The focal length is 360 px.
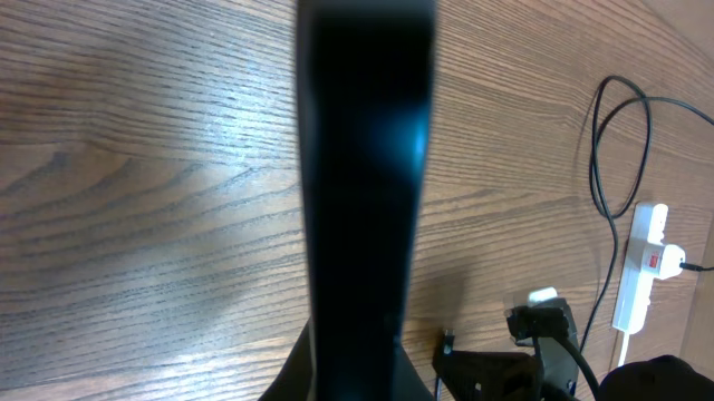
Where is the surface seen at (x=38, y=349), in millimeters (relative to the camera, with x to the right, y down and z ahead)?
(-164, 76, 185)

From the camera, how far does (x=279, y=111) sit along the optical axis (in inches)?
9.15

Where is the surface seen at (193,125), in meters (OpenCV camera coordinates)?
(-0.094, -0.044, 0.207)

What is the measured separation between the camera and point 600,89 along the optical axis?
43.7cm

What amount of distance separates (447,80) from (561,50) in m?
0.17

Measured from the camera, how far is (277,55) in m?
0.23

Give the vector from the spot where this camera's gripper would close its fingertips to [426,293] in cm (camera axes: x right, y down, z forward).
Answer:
(6.4, 5.1, 23.8)

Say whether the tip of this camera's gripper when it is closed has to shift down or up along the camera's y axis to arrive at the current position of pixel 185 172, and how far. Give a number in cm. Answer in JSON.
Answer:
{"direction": "up", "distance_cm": 5.1}

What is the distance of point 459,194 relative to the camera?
1.098ft

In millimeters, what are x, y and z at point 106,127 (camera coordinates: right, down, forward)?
(-130, -38, 185)

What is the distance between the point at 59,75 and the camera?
17.2 centimetres

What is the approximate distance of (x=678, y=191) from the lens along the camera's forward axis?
635 millimetres

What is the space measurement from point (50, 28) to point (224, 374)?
0.714 ft

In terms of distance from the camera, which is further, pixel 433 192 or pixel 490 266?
pixel 490 266

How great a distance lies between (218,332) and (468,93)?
0.28 metres

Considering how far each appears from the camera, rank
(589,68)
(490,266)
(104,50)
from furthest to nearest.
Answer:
(589,68) > (490,266) > (104,50)

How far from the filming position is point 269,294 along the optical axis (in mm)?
249

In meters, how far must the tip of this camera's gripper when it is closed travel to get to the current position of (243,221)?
0.15

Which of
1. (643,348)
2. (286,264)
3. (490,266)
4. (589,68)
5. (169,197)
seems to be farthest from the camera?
(643,348)

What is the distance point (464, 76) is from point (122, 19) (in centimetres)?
25.0

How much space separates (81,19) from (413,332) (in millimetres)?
320

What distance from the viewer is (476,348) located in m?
0.39

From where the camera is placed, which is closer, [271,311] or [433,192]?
[271,311]

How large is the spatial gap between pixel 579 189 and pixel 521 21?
227mm

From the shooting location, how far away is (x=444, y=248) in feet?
1.10

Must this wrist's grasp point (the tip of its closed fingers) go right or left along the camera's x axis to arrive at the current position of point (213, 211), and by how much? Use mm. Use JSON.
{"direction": "left", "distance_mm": 87}

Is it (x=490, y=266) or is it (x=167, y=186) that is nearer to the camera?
(x=167, y=186)
